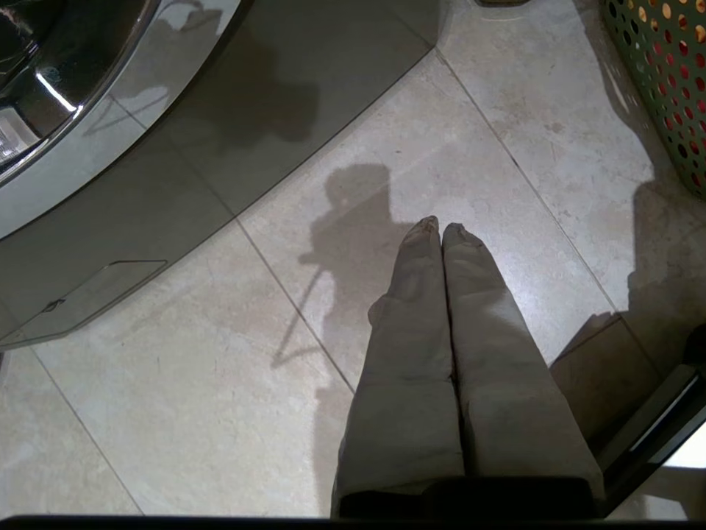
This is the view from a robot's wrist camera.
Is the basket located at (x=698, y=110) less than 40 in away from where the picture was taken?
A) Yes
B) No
A) Yes
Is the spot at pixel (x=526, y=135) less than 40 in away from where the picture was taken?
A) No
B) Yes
B) Yes
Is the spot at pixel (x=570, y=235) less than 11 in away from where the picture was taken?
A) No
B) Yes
A) No
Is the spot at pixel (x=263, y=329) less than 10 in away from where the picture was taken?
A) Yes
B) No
B) No
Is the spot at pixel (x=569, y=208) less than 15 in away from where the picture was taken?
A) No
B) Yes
A) No
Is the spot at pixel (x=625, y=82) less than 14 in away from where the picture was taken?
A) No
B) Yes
A) No
